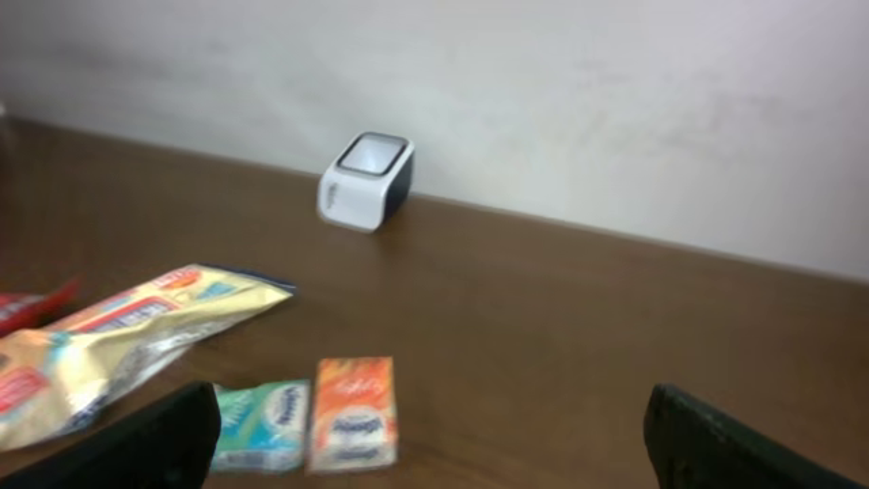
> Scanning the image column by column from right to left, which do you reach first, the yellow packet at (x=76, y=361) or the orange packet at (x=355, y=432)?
The orange packet.
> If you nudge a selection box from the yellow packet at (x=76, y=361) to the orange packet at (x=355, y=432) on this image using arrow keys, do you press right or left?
Right.
